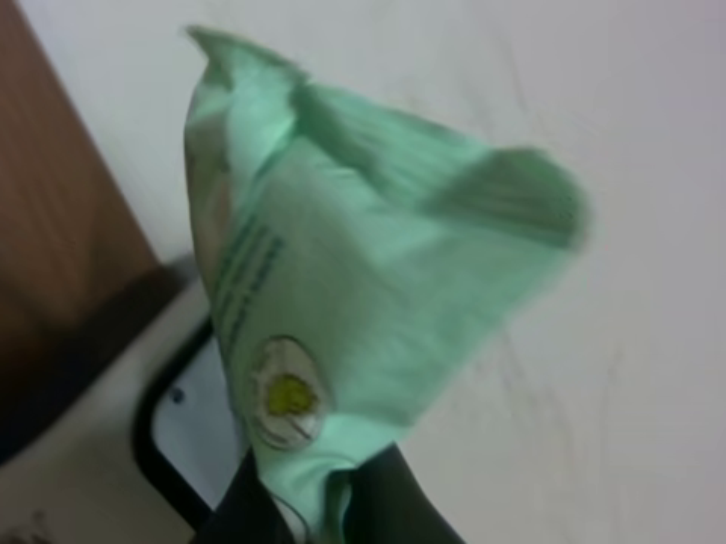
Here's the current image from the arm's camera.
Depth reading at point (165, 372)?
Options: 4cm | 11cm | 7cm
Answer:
11cm
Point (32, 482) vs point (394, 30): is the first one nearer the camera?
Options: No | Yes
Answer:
Yes
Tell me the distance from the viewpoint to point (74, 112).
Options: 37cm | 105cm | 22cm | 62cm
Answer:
22cm
